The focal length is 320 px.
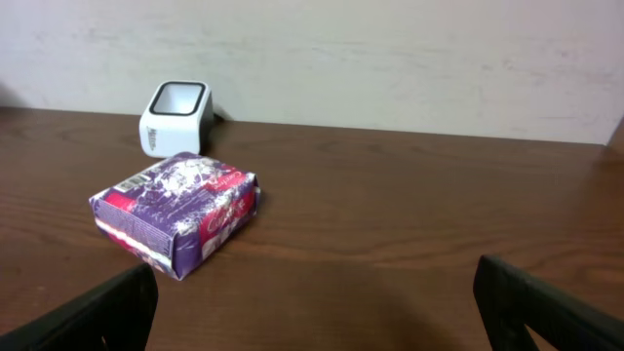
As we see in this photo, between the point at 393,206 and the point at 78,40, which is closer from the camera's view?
the point at 393,206

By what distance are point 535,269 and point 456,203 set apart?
0.12 meters

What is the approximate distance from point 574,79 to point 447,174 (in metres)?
0.30

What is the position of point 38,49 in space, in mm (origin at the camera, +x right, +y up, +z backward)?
(-488, 225, -565)

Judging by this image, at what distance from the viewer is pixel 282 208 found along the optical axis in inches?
15.33

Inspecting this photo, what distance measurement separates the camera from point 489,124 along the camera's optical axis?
0.59m

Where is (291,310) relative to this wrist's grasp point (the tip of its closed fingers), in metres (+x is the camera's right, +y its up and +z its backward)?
(-0.015, -0.081, -0.174)

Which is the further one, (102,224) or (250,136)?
(250,136)

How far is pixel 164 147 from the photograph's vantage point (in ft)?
1.52

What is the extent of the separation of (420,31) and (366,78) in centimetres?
11.3

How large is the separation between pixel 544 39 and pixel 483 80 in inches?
4.13

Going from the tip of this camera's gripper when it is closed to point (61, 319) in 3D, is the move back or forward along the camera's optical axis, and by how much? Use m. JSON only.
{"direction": "back", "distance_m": 0.033}

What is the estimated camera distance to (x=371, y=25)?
1.694ft

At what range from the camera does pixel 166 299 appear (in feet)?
0.89

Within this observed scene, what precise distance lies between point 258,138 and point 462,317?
40.2 cm

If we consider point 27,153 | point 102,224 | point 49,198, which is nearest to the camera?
point 102,224

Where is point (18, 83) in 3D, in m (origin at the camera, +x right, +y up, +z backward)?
(-0.557, 0.174, -0.600)

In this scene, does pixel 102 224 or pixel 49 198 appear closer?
pixel 102 224

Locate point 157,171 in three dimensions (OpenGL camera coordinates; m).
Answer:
(-0.161, 0.003, -0.335)

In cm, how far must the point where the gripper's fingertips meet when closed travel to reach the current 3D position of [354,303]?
20.3

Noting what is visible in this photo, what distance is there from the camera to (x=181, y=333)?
246 millimetres

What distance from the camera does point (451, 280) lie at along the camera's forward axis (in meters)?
0.30

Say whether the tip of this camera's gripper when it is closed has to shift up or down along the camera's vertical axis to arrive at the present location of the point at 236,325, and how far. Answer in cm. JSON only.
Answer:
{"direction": "down", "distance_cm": 8.7}

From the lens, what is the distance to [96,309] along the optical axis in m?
0.07

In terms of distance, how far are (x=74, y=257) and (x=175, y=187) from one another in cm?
11.8

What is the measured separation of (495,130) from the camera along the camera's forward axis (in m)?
0.59

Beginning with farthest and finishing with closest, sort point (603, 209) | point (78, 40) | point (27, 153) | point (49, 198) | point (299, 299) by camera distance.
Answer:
point (78, 40)
point (27, 153)
point (603, 209)
point (49, 198)
point (299, 299)
